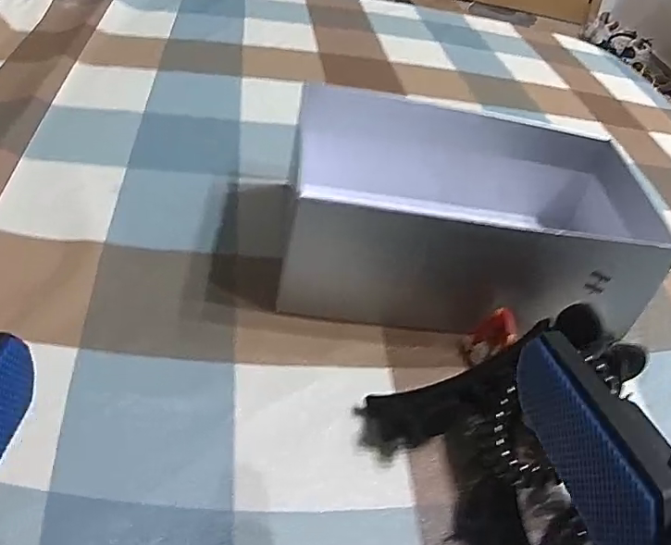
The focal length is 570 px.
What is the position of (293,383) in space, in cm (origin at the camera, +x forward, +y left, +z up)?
(22.3, 1.6, -4.4)

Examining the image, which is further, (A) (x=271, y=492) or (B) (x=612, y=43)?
(B) (x=612, y=43)

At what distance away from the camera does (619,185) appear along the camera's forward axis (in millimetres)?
286

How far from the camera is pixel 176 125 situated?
1.103ft

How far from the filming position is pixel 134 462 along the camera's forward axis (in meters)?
0.18

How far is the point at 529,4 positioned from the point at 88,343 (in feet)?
8.05

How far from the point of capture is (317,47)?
0.46 metres

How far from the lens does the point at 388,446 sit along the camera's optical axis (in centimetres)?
21.1

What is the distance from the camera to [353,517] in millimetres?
188

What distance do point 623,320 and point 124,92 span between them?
1.099 feet

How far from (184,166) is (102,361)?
138 millimetres

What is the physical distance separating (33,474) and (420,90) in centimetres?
38.4

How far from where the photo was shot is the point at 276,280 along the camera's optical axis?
261 millimetres

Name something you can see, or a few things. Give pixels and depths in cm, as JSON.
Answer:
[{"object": "checked tablecloth", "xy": [127, 195], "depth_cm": 28.1}, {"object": "open grey box", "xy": [469, 223], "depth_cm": 21.4}]

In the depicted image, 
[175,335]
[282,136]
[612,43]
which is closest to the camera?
[175,335]

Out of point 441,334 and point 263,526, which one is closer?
point 263,526

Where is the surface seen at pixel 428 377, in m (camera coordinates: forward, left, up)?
(0.239, -0.040, -0.045)

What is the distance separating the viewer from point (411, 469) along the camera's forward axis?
206 mm
